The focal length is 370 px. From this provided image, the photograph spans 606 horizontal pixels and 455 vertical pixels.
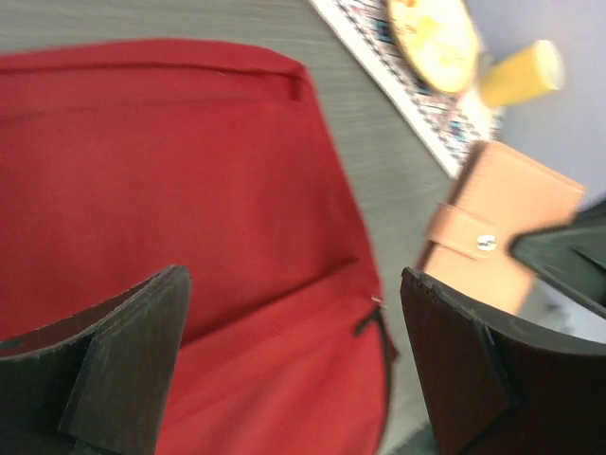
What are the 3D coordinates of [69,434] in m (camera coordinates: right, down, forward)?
(-0.046, 0.040, 0.072)

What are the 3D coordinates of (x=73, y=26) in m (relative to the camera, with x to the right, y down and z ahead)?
(-0.194, -0.171, 0.310)

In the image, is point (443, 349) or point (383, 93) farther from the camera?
point (383, 93)

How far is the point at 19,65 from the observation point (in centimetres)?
20.1

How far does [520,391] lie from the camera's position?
70 millimetres

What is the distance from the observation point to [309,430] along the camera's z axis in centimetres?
30.9

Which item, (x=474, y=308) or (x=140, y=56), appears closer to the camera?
(x=474, y=308)

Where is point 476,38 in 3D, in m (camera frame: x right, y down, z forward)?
(0.309, -0.341, 0.658)

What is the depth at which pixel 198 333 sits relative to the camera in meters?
0.244

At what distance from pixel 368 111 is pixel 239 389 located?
1.232ft

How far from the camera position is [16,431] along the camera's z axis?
0.061 meters

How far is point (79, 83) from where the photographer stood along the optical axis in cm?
21.6

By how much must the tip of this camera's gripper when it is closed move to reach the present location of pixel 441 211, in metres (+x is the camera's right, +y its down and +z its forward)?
(0.082, -0.028, 0.062)

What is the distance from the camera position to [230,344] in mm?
252

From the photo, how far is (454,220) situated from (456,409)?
0.127 metres

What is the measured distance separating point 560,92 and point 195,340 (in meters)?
0.695

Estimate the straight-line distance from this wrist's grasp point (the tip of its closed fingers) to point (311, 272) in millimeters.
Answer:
154

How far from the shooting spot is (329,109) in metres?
0.450

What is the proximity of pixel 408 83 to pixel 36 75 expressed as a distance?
1.528 ft

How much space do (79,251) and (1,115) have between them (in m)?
0.082

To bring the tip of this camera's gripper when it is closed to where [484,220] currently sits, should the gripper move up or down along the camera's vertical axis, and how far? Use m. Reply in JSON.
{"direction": "up", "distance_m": 0.023}

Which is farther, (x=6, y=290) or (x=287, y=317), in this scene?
(x=287, y=317)

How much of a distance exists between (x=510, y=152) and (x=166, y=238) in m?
0.209

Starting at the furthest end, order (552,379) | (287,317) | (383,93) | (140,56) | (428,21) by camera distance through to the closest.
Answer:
(428,21) > (383,93) > (287,317) > (140,56) > (552,379)

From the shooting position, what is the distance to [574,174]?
0.625 m

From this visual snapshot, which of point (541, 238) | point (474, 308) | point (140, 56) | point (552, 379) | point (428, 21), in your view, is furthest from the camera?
point (428, 21)

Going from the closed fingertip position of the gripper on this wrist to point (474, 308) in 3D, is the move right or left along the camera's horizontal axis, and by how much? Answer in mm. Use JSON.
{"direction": "right", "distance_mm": 49}
